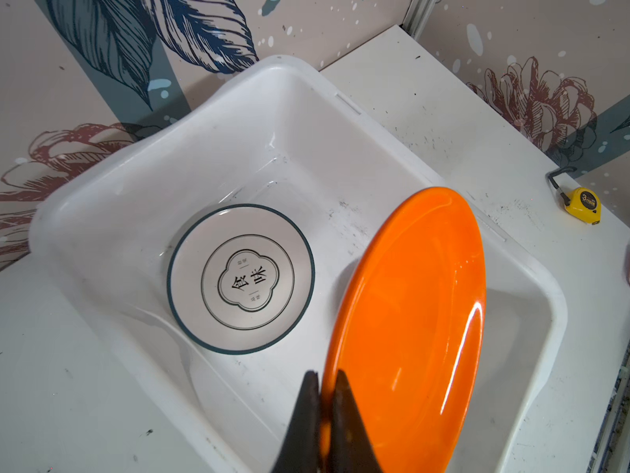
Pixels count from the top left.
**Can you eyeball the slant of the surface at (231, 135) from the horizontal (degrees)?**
88 deg

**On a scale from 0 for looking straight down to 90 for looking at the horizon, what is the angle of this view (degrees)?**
22 deg

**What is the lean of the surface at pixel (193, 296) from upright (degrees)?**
72 deg

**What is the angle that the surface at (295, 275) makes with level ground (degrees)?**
12 deg

